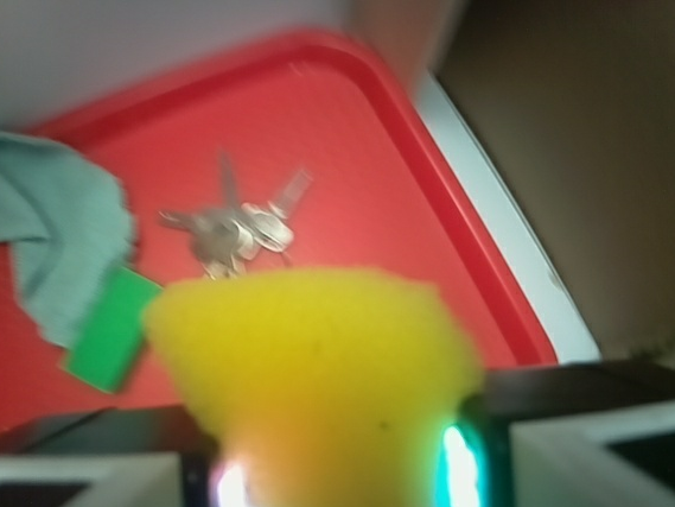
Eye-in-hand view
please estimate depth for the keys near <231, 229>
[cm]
Its depth is about 23.2 centimetres.
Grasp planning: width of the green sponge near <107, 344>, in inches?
1.4 inches or so.
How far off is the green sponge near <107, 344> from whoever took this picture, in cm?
It's roughly 20.1 centimetres from the lens.
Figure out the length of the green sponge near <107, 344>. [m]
Approximately 0.062 metres.
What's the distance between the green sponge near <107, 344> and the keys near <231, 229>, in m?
I get 0.092 metres.
